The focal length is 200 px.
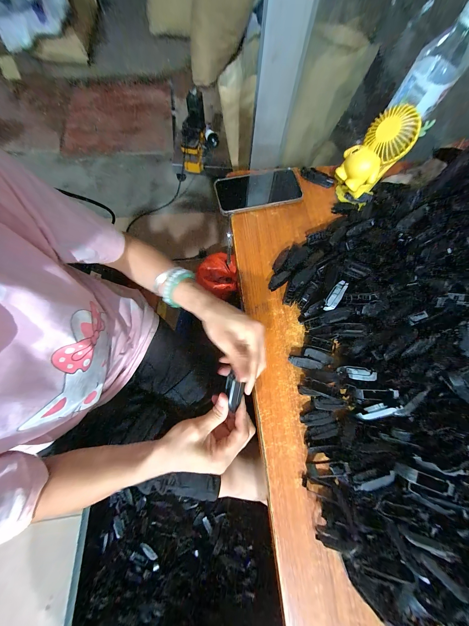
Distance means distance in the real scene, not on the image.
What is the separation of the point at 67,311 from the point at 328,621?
0.48 m

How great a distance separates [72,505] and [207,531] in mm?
510

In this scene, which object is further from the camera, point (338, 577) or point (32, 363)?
point (338, 577)

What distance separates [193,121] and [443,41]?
3.146 ft

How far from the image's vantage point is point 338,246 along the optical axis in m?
0.34

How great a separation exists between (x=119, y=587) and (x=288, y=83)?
1.38m

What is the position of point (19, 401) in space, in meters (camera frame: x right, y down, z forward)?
(-0.213, 0.088, 0.198)

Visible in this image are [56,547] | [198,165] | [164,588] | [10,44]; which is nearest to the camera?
[164,588]

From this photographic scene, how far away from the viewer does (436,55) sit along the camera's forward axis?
0.29 m

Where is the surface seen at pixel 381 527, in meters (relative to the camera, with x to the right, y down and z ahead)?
(0.175, 0.255, 0.237)

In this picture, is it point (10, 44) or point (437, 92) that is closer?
point (437, 92)

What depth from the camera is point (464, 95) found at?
25.44 inches

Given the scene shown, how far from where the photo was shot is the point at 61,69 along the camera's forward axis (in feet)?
4.36

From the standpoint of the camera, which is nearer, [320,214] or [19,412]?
[19,412]

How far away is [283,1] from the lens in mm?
353

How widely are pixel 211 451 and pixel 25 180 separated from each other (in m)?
0.33

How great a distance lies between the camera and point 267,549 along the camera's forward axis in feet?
1.82

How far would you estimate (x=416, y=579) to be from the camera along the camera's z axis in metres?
0.22

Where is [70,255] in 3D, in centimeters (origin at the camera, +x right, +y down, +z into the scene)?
(-20.9, -7.3, 25.5)

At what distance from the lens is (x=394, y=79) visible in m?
0.52

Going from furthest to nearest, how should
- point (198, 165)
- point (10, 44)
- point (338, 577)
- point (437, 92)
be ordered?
point (10, 44)
point (198, 165)
point (437, 92)
point (338, 577)

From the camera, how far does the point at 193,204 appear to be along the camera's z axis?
3.759 ft

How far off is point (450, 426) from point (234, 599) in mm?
712
